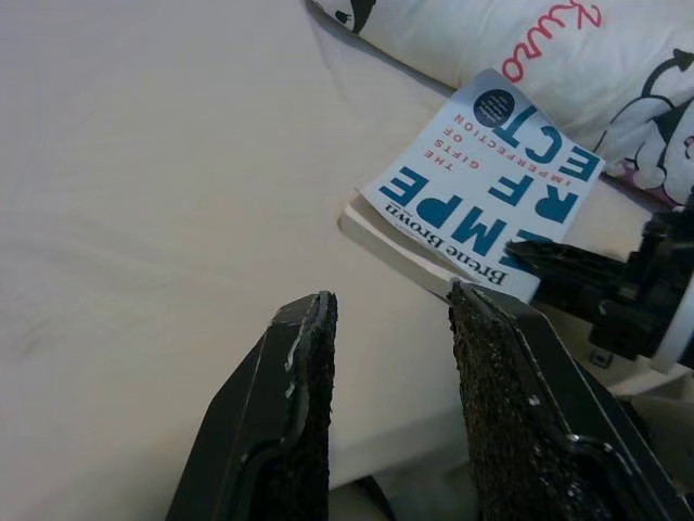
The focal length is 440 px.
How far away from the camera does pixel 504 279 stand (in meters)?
0.296

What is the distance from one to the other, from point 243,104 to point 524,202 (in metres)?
0.245

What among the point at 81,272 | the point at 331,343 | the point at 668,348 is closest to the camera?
the point at 331,343

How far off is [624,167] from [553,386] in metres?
0.387

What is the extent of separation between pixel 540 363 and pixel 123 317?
0.264 meters

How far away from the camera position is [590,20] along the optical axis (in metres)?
0.360

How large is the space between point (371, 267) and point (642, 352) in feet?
0.555

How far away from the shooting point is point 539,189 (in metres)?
0.342

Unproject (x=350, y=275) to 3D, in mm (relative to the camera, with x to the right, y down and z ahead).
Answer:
(2, 10, 308)

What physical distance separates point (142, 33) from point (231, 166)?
0.189 metres

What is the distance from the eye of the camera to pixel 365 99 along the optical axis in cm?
40.4

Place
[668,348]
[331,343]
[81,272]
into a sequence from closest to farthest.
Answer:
[331,343] < [668,348] < [81,272]

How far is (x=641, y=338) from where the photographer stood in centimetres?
24.1

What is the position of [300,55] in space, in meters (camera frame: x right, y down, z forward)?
(-0.045, -0.198, 0.426)

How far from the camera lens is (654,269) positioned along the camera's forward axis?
0.236 meters

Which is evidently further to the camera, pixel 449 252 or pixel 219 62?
pixel 219 62

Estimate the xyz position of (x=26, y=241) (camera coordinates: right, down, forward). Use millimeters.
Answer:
(-209, -13, 288)

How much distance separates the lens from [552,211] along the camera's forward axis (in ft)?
1.096

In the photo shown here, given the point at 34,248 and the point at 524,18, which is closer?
the point at 34,248

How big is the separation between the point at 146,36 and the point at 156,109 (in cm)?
10.3

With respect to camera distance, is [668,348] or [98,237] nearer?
[668,348]

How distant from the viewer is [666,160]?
0.354 metres

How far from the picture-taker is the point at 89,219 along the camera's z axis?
0.302 meters
